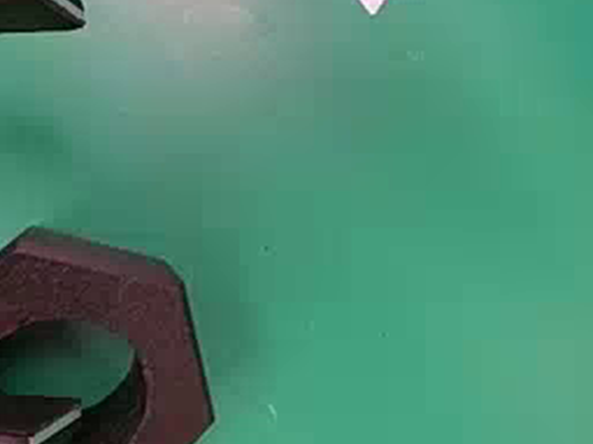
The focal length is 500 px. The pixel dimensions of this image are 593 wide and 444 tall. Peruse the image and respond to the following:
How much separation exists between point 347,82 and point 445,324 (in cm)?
13.7

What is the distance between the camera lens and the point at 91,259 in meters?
0.162

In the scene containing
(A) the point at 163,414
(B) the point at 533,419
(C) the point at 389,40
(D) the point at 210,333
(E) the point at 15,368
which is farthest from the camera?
(B) the point at 533,419

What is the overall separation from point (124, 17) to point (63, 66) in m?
0.030

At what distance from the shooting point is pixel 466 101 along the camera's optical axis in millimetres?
261

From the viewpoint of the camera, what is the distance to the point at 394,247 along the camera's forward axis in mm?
252

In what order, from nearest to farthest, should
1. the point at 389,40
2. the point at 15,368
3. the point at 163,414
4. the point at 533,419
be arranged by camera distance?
the point at 163,414 < the point at 15,368 < the point at 389,40 < the point at 533,419

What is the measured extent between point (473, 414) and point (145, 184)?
0.216m

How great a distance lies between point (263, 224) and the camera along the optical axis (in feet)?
0.740

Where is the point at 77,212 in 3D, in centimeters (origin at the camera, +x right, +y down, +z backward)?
(-8.4, -0.4, -19.8)

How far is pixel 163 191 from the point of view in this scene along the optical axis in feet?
0.686

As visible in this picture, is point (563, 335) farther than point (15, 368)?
Yes

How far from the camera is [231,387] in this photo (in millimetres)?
226

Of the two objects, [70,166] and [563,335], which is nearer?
[70,166]

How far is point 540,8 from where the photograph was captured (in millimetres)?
274

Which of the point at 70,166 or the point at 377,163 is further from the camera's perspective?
the point at 377,163

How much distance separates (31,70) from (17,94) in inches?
0.39

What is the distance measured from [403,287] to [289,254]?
0.215 ft

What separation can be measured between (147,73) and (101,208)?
0.057 metres

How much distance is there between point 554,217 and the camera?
29.2 cm

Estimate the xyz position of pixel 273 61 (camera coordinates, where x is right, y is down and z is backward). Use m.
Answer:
(-0.010, -0.071, -0.222)

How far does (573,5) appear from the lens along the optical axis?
0.283 metres

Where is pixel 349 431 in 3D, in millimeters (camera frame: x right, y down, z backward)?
(27, 104, -250)
